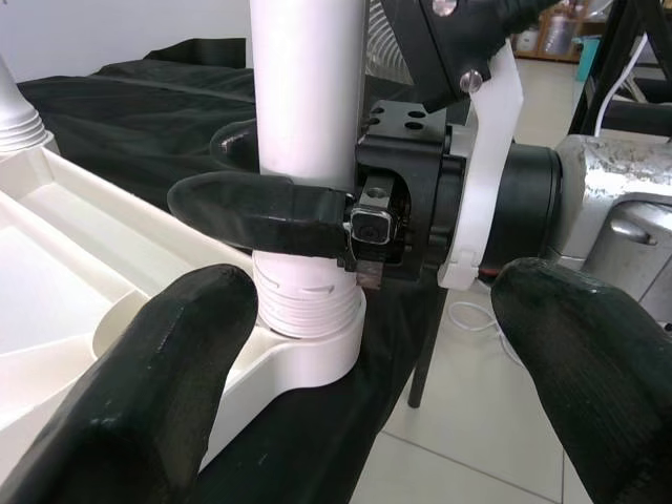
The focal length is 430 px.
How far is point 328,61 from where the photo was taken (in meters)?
0.135

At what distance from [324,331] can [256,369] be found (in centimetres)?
3.8

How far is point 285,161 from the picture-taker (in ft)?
0.488

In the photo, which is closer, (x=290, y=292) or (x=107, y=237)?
(x=290, y=292)

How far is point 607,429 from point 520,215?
8.0cm

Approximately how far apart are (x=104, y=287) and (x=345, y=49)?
212 millimetres

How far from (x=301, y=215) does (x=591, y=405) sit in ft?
0.297

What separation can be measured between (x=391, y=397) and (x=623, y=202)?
16.3cm

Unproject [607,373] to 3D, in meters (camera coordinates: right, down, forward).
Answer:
(0.041, 0.019, 0.065)

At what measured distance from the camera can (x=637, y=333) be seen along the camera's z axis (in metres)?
0.065

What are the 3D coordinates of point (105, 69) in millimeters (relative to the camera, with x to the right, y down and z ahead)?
(-370, -287, 663)

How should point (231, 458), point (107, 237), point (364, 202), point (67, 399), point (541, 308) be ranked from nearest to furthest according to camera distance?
point (67, 399) → point (541, 308) → point (364, 202) → point (231, 458) → point (107, 237)

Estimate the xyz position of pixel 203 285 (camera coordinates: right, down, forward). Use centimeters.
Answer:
(-2.6, 0.6, 8.1)

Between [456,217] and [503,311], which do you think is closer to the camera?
[503,311]

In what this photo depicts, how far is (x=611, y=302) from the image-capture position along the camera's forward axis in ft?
0.232

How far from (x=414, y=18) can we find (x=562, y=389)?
0.295 feet

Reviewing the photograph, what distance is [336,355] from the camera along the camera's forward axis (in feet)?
0.735

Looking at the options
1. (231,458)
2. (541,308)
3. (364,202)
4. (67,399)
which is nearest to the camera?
(67,399)

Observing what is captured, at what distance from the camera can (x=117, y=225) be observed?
1.042 feet

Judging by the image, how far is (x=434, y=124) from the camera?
0.461ft

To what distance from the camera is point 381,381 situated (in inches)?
9.54

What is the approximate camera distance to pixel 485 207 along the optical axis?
12.8 centimetres

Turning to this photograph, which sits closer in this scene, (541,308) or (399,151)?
(541,308)
